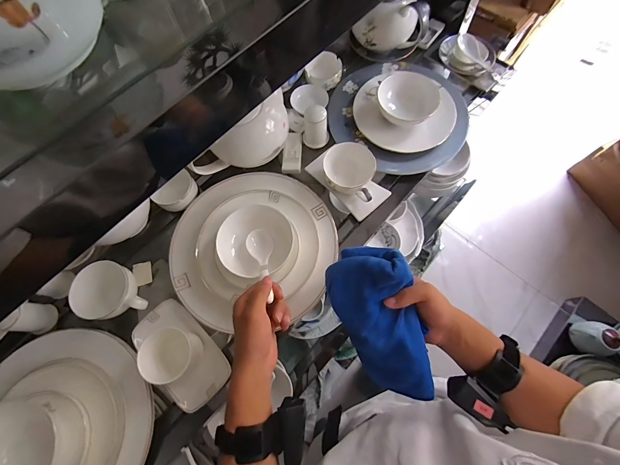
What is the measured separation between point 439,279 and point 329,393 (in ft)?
2.431

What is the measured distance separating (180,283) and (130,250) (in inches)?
4.74

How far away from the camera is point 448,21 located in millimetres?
667

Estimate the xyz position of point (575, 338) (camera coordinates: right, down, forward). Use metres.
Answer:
(1.045, 0.416, 1.174)

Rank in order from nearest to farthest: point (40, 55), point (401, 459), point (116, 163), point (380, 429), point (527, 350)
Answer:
point (40, 55) → point (401, 459) → point (380, 429) → point (116, 163) → point (527, 350)

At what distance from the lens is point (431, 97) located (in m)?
0.522

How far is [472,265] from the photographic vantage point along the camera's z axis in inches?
55.50

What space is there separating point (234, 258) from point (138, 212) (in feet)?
0.646

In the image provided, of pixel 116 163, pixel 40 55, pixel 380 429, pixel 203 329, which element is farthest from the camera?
pixel 116 163

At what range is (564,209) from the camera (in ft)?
5.320

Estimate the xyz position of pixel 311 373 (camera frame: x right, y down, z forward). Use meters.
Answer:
(0.004, 0.380, 0.804)

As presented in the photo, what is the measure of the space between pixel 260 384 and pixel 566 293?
2.012m

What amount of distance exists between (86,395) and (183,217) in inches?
11.08

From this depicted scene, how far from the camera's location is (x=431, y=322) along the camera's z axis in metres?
0.378

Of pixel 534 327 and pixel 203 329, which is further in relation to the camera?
pixel 534 327

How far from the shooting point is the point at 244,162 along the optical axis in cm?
52.4

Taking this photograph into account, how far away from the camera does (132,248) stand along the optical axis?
516 millimetres

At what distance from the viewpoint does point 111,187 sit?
50.9cm

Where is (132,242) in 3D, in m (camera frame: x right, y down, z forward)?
(-0.311, 0.017, 0.518)

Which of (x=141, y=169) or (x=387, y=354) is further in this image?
(x=141, y=169)

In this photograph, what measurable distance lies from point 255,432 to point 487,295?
1354mm

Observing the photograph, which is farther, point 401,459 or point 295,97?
point 295,97

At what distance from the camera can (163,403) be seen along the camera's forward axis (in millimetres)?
421
